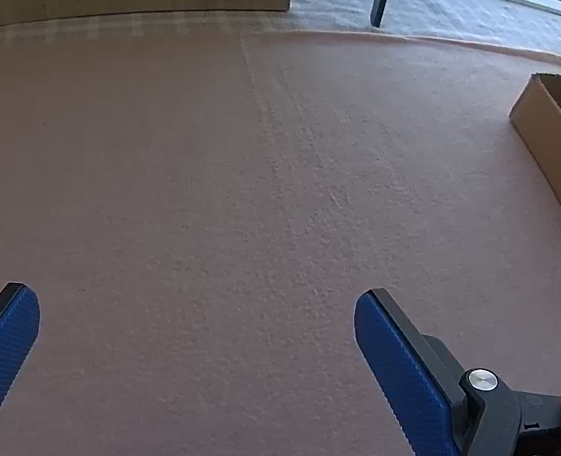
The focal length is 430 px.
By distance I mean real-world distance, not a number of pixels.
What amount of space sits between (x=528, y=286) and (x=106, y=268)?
1.079 ft

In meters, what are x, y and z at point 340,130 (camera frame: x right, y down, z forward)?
(0.054, -0.083, 0.365)

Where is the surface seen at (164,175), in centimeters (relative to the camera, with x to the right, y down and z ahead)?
(-8.5, -3.8, 30.4)

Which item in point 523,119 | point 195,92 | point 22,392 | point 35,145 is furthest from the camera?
point 523,119

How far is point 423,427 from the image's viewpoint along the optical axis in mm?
78

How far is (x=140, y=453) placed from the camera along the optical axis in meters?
0.20

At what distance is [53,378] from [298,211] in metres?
0.20

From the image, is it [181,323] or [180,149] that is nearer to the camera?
[181,323]

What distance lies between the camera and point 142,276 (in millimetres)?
260

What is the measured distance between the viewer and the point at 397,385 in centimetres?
9.3

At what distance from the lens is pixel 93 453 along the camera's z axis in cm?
19.8

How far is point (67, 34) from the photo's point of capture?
374 millimetres

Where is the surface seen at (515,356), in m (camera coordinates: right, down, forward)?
(0.183, 0.102, 0.282)

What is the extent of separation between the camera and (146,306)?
251mm

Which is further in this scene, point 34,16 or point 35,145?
point 34,16

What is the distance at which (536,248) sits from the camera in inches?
13.42

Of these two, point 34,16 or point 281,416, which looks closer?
point 281,416

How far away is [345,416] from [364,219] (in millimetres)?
145

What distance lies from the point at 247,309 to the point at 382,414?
11.1cm

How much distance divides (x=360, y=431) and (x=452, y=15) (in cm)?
58.7

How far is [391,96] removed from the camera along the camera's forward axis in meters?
0.41

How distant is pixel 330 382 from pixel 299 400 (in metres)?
0.02

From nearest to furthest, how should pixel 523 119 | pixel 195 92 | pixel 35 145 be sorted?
1. pixel 35 145
2. pixel 195 92
3. pixel 523 119
